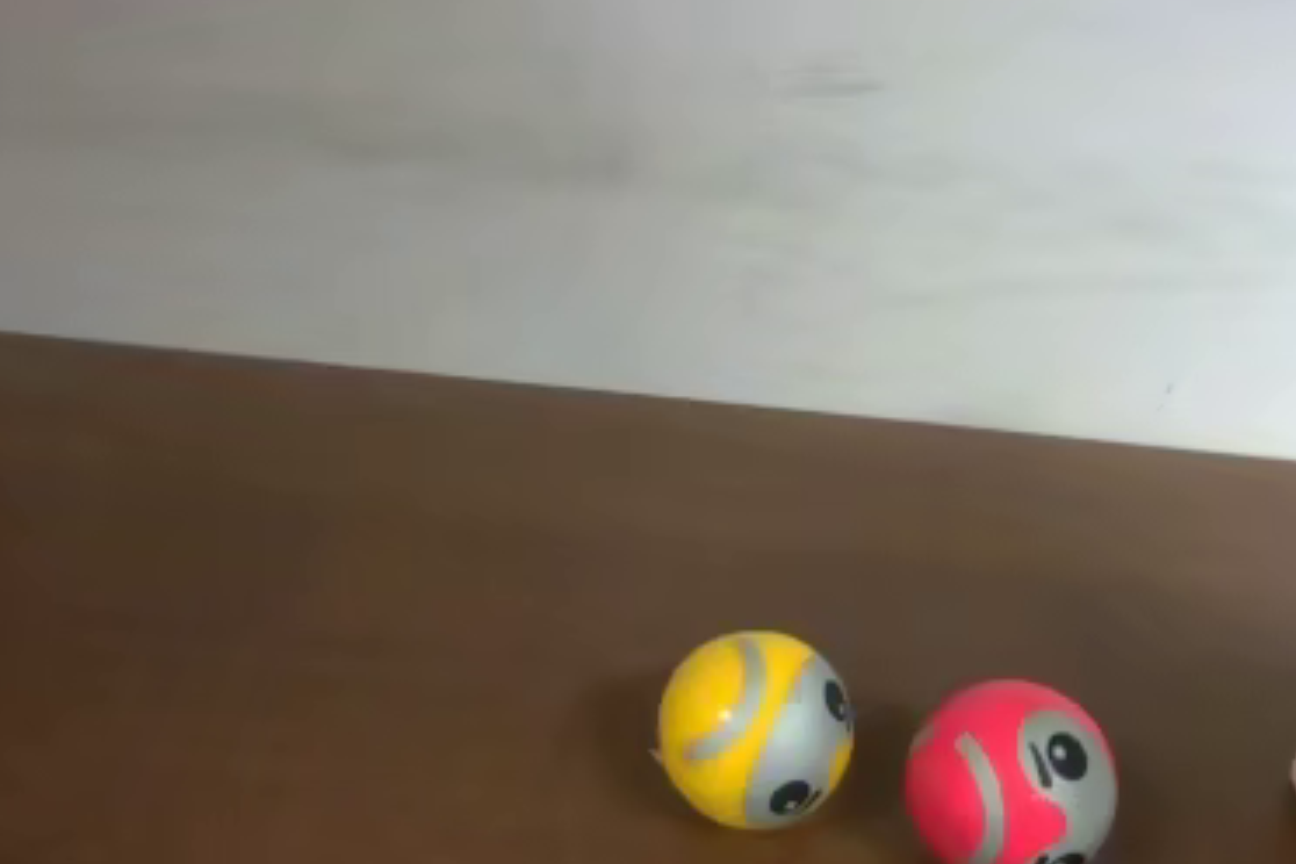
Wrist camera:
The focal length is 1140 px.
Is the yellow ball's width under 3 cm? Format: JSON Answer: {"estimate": false}
